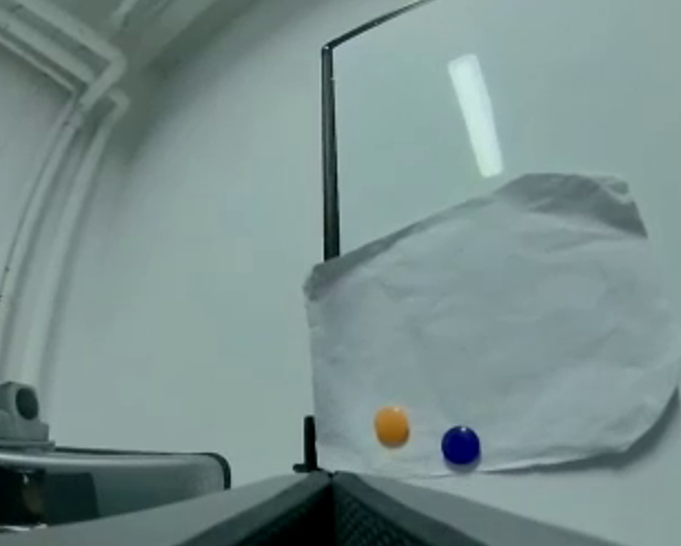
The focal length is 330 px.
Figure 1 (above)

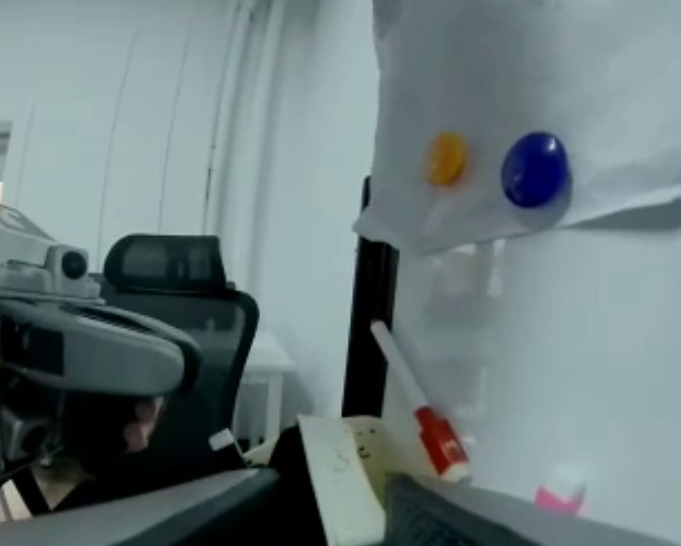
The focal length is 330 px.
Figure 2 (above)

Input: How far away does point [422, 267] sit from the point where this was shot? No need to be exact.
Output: 0.19m.
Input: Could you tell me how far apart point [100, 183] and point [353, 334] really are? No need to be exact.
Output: 1.87m.
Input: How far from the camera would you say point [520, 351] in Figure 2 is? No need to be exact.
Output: 0.12m.
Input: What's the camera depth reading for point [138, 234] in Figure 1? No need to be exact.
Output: 1.41m.
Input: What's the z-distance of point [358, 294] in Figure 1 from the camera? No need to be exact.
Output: 0.31m.
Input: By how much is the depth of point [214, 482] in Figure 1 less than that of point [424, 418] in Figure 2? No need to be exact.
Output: 0.03m.
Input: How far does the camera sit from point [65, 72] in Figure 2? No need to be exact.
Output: 1.41m.
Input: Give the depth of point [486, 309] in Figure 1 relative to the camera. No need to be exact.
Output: 0.25m.
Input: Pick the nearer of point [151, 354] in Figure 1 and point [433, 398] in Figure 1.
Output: Point [433, 398] in Figure 1.
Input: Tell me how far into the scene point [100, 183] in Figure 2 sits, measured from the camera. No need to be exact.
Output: 1.51m.
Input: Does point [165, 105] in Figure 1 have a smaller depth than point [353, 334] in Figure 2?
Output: No.
